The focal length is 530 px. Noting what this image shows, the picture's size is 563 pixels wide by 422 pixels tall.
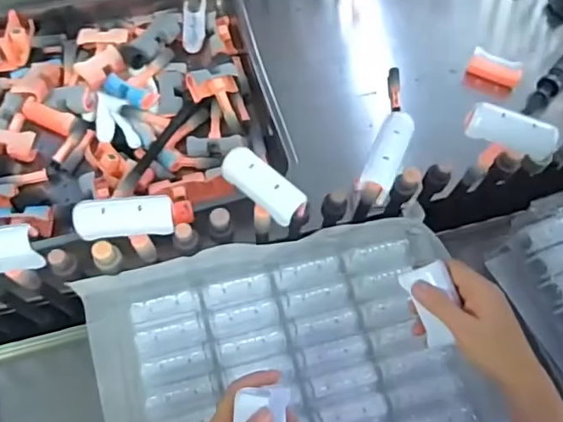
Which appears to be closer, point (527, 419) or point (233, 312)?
point (527, 419)

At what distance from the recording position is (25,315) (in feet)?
1.932

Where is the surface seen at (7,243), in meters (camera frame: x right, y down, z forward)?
(-0.214, 0.026, 0.416)

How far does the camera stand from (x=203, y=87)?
75.1 cm

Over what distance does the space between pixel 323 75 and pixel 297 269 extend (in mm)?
755

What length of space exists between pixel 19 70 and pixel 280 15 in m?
0.547

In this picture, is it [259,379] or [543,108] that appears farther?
[543,108]

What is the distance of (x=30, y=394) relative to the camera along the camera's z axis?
608mm

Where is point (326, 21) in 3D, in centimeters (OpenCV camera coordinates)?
(9.7, -40.8, 117.1)

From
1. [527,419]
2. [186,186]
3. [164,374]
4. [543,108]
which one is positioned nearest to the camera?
[527,419]

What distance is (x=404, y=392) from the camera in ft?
1.764

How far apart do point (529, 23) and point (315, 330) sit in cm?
87.3

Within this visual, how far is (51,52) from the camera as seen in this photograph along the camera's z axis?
2.695 feet

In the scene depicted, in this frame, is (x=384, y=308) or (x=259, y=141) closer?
(x=384, y=308)

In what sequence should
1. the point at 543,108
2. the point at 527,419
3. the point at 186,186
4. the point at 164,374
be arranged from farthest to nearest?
the point at 543,108 → the point at 186,186 → the point at 164,374 → the point at 527,419

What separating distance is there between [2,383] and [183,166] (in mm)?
348

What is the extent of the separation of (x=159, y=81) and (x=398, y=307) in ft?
1.551

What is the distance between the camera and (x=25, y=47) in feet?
2.570

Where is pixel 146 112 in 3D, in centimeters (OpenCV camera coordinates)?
(-19.0, -13.8, 76.0)

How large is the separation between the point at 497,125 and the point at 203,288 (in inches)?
13.28

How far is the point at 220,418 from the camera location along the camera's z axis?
44.4 cm

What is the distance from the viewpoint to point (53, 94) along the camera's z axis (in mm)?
752

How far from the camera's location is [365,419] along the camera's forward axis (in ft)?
1.726
